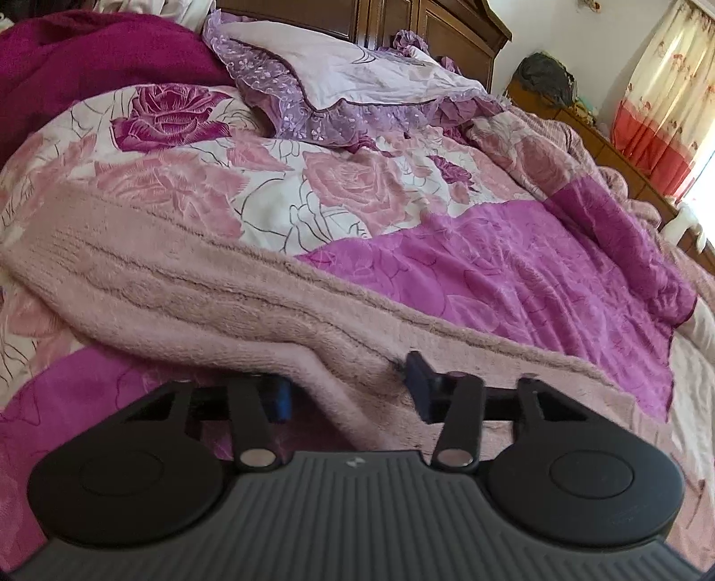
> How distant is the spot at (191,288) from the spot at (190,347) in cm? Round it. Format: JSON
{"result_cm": 4}
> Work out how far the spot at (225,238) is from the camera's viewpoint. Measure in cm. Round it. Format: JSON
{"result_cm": 18}
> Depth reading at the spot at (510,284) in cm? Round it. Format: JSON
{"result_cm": 27}
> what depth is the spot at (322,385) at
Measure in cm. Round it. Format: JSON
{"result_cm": 14}
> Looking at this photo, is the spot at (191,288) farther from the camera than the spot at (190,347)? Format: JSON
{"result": true}
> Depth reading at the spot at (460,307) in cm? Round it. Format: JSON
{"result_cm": 24}
